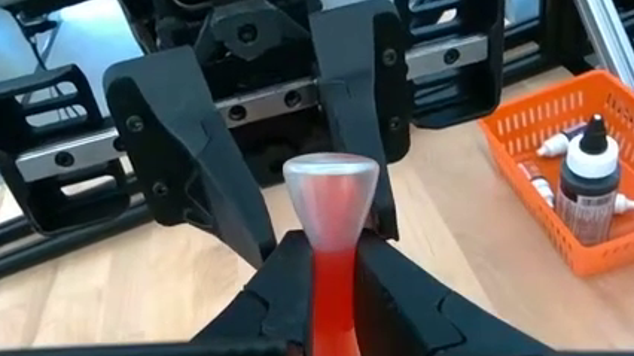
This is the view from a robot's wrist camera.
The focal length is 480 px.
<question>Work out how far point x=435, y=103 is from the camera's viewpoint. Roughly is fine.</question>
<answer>20 cm</answer>
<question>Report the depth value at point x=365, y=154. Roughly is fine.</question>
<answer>12 cm</answer>
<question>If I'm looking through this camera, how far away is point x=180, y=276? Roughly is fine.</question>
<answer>46 cm</answer>
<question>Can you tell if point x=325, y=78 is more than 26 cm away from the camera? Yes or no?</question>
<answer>no</answer>
